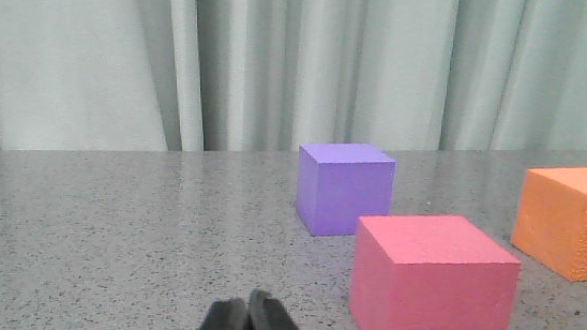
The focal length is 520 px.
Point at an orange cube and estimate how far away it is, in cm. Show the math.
Pixel: (550, 230)
Edges: (549, 168), (549, 267)
Size in the image = 267 - 168 = 99 px
True size ~ 6.9 cm
Distance = focal length * true size / size in the image = 520 * 6.9 / 99 = 36.2 cm
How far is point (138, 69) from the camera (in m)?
0.620
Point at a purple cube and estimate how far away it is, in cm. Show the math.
Pixel: (345, 179)
Edges: (297, 189), (391, 189)
Size in the image = 391 - 297 = 94 px
True size ~ 7.9 cm
Distance = focal length * true size / size in the image = 520 * 7.9 / 94 = 43.7 cm
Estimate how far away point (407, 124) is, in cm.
67.8
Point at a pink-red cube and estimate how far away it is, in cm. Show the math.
Pixel: (433, 283)
Edges: (350, 293), (514, 293)
Size in the image = 514 - 350 = 164 px
True size ~ 8.4 cm
Distance = focal length * true size / size in the image = 520 * 8.4 / 164 = 26.6 cm
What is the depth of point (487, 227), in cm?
44.0
